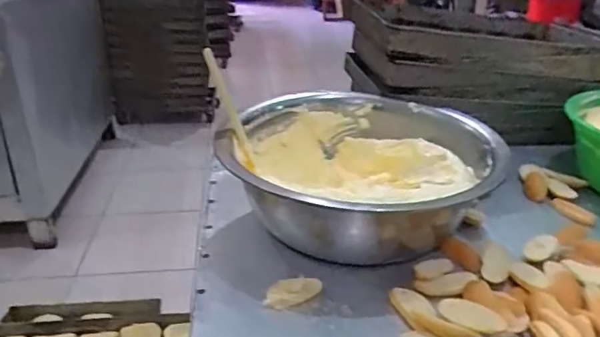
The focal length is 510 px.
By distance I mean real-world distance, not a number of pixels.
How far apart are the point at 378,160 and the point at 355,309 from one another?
1.270 feet

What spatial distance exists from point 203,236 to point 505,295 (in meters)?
0.502

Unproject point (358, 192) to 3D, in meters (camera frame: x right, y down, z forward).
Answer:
(0.084, 0.034, 0.732)

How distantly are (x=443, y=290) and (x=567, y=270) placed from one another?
0.197 meters

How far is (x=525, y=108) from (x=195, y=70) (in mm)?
1731

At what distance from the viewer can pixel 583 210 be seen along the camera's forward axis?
3.087 ft

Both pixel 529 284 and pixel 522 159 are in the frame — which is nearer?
pixel 529 284

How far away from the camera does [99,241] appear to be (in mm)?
1939

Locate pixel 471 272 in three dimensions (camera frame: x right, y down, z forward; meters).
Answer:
(0.260, 0.157, 0.771)

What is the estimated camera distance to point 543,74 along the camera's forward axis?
1116mm

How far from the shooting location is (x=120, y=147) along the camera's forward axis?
2.474 m

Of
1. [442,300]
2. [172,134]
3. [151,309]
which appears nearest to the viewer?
[442,300]

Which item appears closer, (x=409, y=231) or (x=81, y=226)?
(x=409, y=231)

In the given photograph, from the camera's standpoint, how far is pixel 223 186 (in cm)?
100.6

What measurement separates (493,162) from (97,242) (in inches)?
62.66

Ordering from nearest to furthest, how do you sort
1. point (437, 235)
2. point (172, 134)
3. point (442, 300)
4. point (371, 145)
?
point (442, 300) → point (437, 235) → point (371, 145) → point (172, 134)

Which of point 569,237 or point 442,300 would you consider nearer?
point 442,300

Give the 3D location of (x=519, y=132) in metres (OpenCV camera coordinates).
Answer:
(0.502, -0.083, 1.165)

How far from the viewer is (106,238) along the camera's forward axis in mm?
1958

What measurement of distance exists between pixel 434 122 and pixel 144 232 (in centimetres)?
136.1

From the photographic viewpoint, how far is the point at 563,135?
3.808 feet

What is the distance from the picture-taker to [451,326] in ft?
2.094

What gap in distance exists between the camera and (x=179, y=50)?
8.219ft
